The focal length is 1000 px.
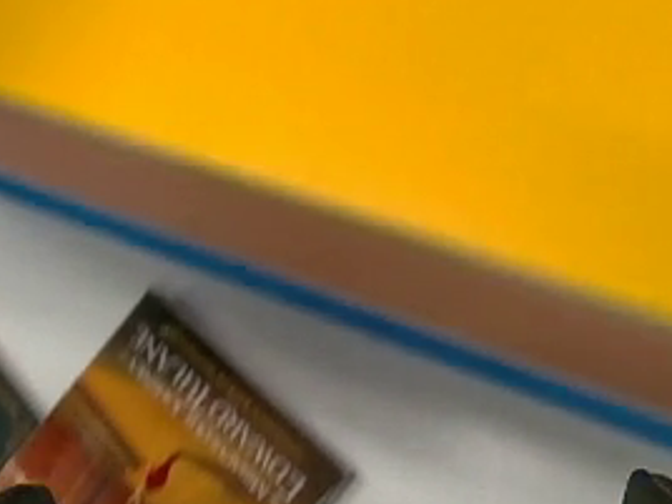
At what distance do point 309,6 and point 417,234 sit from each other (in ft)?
0.145

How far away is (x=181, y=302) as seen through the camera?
1.562 feet

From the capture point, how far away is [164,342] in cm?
45.8

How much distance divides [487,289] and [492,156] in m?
0.135

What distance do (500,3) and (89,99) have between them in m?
0.074

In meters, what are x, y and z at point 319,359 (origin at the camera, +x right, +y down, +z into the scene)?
(-0.007, 0.049, 0.447)

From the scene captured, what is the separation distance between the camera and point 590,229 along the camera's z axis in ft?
0.479

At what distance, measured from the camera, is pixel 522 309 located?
0.281 m

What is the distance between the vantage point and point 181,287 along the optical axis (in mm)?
478

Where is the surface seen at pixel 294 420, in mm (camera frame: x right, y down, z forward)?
(-18, 74, 433)

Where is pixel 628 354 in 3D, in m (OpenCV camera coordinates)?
(0.080, 0.028, 0.268)

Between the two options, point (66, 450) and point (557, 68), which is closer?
point (557, 68)

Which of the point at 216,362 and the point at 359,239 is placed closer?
the point at 359,239

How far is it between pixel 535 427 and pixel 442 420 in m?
0.040

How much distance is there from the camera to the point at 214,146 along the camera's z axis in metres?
0.171

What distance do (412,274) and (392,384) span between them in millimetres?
150

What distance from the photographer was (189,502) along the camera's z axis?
435 mm

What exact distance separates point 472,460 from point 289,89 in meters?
0.278

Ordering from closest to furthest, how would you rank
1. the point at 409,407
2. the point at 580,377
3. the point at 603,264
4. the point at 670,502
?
1. the point at 670,502
2. the point at 603,264
3. the point at 580,377
4. the point at 409,407

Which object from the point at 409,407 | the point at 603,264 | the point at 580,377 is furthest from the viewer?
the point at 409,407

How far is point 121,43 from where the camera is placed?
0.182 metres

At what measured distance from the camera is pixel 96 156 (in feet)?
1.114
